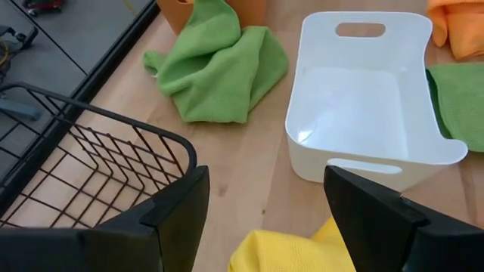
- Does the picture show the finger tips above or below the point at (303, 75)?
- below
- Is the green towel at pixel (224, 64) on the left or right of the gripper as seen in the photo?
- left
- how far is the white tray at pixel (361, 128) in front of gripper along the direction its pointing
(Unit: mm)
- 186 millimetres
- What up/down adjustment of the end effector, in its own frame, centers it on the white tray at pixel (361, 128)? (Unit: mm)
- 33 millimetres down
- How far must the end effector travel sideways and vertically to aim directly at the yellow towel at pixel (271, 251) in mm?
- 13 millimetres right, 107 millimetres down
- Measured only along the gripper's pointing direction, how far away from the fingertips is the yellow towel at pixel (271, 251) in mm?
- 67 millimetres
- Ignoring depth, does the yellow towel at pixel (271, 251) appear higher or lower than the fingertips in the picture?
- lower
